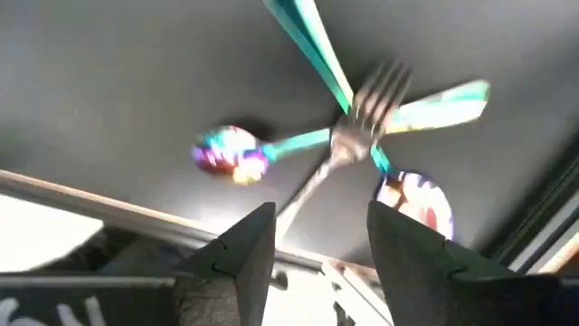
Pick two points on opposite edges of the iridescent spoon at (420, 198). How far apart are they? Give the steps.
Actual span ≈ 5.0 cm
Opposite edges: (384, 179), (451, 215)
Apparent span = √((451 - 384)² + (215 - 179)²) = 76 px
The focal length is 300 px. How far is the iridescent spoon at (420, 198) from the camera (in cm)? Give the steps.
Depth = focal length · actual span / apparent span = 300 · 5.0 / 76 = 19.7 cm
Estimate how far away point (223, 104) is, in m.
0.180
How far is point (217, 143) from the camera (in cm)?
19.2
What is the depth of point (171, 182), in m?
0.211
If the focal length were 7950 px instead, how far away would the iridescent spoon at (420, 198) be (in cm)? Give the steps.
Depth = focal length · actual span / apparent span = 7950 · 5.0 / 76 = 523.0 cm
